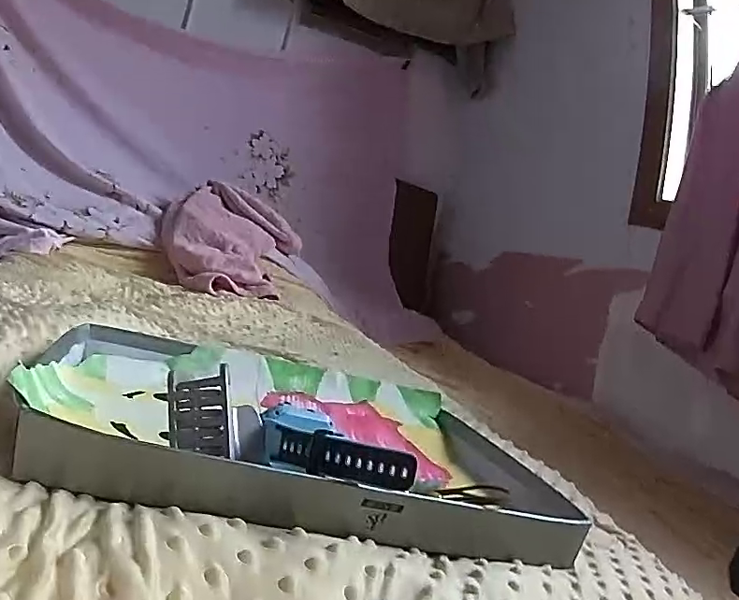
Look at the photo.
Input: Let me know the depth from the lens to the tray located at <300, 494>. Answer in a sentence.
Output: The tray located at <300, 494> has a depth from the camera of 25.6 centimetres.
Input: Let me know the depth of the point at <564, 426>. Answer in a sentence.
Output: The point at <564, 426> has a depth from the camera of 110.1 centimetres.
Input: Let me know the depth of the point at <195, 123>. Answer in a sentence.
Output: The point at <195, 123> has a depth from the camera of 171.2 centimetres.
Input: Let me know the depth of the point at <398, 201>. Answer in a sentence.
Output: The point at <398, 201> has a depth from the camera of 204.4 centimetres.
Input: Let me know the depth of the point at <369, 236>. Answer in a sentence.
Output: The point at <369, 236> has a depth from the camera of 198.0 centimetres.
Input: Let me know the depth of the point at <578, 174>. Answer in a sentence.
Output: The point at <578, 174> has a depth from the camera of 158.6 centimetres.
